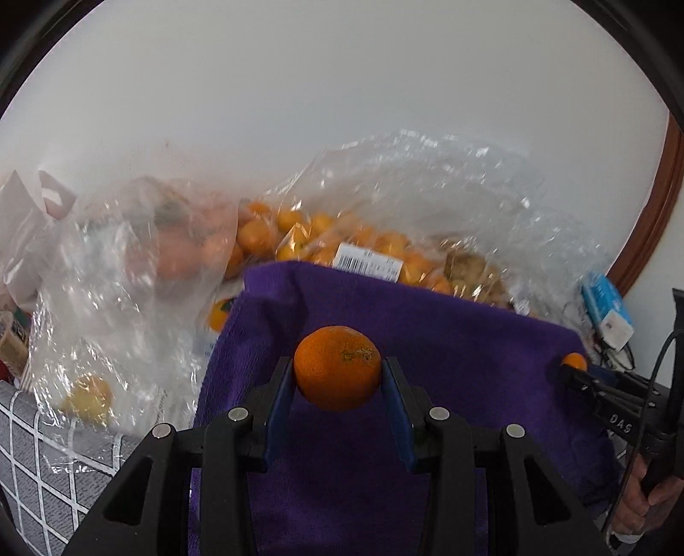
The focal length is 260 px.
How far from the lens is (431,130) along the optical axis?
0.234 metres

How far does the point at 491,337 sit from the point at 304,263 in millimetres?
181

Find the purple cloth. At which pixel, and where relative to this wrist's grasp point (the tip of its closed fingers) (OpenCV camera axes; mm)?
[427, 342], offset (75, 3, 78)

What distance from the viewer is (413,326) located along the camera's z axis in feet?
0.688

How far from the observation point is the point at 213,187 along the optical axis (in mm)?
276

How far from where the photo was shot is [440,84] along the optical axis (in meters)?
0.194

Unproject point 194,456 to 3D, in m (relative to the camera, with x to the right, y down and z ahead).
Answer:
(-0.044, 0.049, 0.061)

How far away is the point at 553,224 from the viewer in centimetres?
23.3

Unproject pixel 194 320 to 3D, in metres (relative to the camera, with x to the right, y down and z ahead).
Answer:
(-0.096, 0.016, 0.157)

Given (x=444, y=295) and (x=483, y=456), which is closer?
(x=483, y=456)

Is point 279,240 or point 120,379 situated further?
point 279,240

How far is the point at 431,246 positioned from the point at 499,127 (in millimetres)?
179

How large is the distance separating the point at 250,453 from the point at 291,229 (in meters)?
0.198

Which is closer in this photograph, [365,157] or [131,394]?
[131,394]

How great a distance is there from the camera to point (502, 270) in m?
0.239

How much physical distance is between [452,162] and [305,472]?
10.28 inches

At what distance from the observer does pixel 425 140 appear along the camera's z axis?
0.610 ft

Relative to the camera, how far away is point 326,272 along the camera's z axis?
0.659 feet
